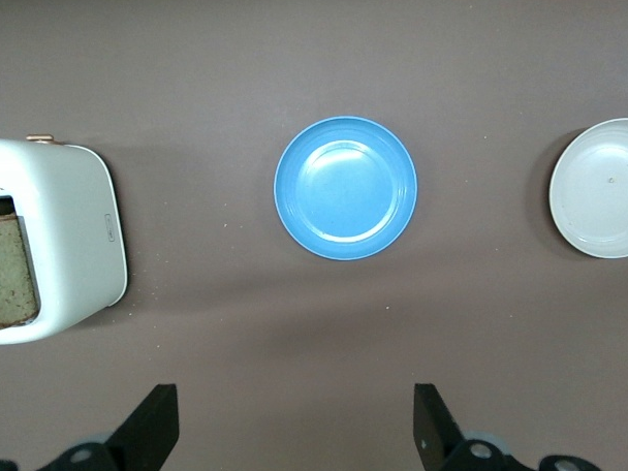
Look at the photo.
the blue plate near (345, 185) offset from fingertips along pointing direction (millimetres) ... 417
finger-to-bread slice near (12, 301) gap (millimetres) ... 383
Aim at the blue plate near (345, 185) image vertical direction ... up
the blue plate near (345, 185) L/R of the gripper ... right
